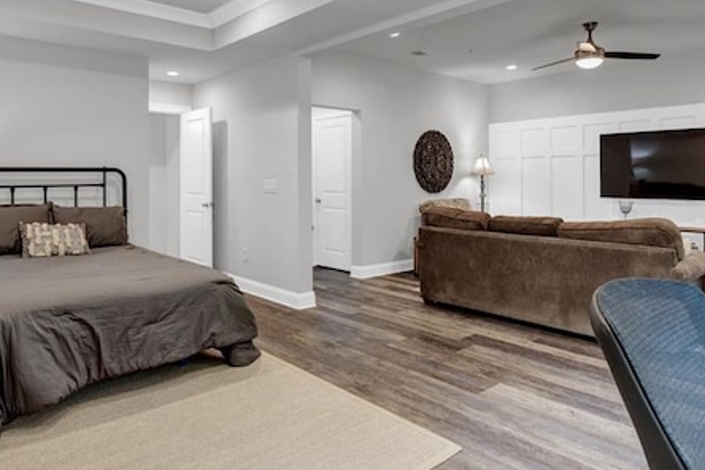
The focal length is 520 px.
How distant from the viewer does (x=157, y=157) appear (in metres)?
7.02

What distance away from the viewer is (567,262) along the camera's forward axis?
4220 millimetres

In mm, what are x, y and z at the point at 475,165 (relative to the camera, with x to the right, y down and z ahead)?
(1892, -1082, 8044)

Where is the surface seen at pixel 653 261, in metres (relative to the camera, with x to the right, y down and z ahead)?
(2.13, 0.18, 3.81)

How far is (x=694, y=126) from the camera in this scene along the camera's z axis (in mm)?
6524

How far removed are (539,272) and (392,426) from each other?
2230 millimetres

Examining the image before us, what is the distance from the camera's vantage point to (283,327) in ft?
14.7

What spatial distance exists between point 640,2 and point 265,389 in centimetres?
467

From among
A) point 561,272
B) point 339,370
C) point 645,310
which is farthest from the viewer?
point 561,272

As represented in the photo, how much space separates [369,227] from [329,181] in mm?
1022

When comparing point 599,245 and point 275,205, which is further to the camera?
point 275,205

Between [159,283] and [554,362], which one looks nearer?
[159,283]

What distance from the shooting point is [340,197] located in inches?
280

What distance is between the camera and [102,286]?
2972 millimetres

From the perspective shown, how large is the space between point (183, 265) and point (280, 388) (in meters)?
1.10

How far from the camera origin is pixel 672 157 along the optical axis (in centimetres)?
665

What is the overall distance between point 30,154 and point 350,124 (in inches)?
147

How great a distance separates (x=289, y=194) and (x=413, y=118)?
281cm

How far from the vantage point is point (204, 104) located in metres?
6.50

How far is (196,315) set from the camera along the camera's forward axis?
3258 millimetres

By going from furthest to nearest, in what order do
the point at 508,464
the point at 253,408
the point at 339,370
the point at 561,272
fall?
the point at 561,272 → the point at 339,370 → the point at 253,408 → the point at 508,464

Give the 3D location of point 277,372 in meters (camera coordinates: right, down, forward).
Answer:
(-0.50, 0.90, 3.44)

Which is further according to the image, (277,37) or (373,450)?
(277,37)
